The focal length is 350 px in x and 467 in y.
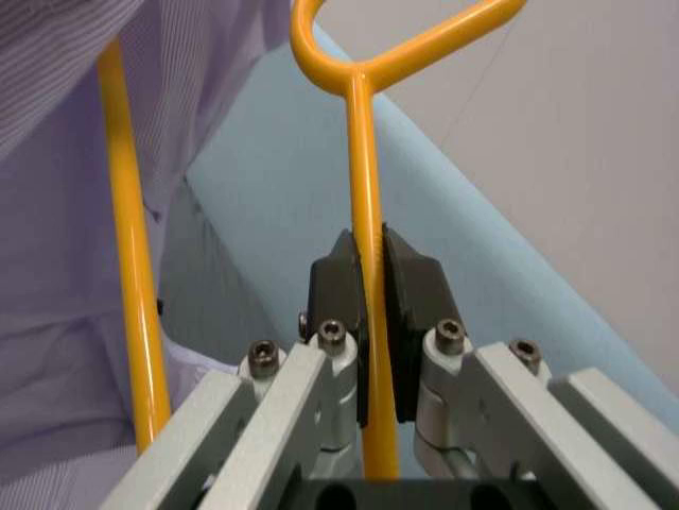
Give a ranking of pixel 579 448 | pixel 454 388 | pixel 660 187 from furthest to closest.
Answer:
pixel 660 187 → pixel 454 388 → pixel 579 448

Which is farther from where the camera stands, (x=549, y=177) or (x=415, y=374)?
(x=549, y=177)

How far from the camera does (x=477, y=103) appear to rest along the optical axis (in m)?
0.599

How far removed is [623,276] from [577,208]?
94 mm

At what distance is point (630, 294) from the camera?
48.7 centimetres

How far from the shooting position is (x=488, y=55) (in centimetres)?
58.8

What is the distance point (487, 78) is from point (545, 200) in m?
0.183

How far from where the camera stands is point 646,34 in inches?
18.55

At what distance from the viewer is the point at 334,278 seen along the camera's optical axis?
0.109 metres

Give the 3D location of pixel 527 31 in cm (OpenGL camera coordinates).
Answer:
(31.0, 27.1, -55.3)

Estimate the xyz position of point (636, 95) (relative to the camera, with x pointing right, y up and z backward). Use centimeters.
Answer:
(42.1, 16.8, -48.0)

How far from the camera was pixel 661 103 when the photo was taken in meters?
0.465

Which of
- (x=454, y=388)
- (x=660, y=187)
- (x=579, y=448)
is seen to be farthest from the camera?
(x=660, y=187)

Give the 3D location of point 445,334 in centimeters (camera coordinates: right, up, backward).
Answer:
(2.8, -1.5, -8.8)

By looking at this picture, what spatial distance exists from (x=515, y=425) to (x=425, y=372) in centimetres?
2.7

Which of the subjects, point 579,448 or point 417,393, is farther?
point 417,393

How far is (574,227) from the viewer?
52.3 cm

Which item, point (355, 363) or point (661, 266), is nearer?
point (355, 363)

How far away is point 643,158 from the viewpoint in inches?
18.80

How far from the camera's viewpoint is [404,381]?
0.099m

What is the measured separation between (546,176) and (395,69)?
0.504 meters

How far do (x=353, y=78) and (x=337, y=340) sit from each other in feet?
0.295

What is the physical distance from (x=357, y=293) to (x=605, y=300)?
22.06 inches
